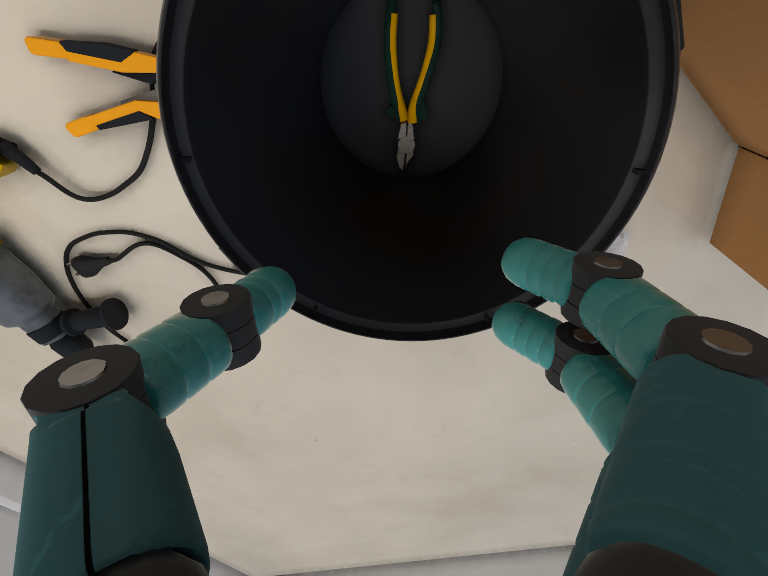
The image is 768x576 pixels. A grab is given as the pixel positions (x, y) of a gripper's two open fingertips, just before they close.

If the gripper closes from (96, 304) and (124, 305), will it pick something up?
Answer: Yes

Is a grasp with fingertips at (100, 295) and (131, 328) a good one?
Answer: Yes

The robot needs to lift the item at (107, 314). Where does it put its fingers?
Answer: [[96, 303], [135, 319]]

